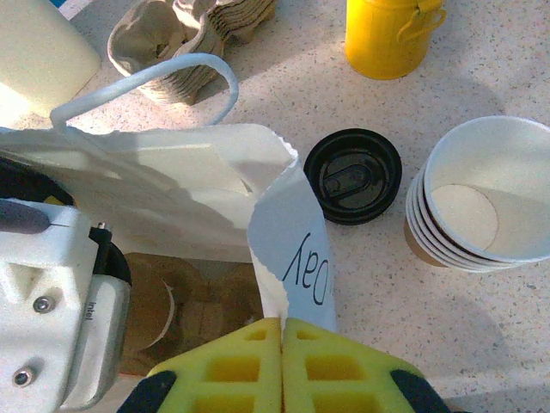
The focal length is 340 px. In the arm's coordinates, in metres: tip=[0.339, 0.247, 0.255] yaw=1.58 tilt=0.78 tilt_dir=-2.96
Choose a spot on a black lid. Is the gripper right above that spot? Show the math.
Black lid: pixel (354, 175)
Going straight down, the gripper lands at: (322, 321)
Gap right in the picture ≈ 0.038 m
Gap up in the picture ≈ 0.134 m
Picture right, in the arm's axes = (cos(yaw), sin(yaw)) = (cos(1.58), sin(1.58)) = (-0.009, 1.000)
Picture up, in the arm's axes = (-sin(yaw), cos(yaw)) = (-1.000, -0.009)
Move = gap right × picture right + gap up × picture up = 0.038 × (-0.009, 1.000) + 0.134 × (-1.000, -0.009) = (-0.134, 0.037) m
Target = tip + move = (0.339, 0.247) + (-0.134, 0.037) = (0.205, 0.284) m
Length of the move = √((-0.134)² + 0.037²) = 0.139 m
Lined up (within 0.02 m)? 0.139 ≥ 0.02, so no
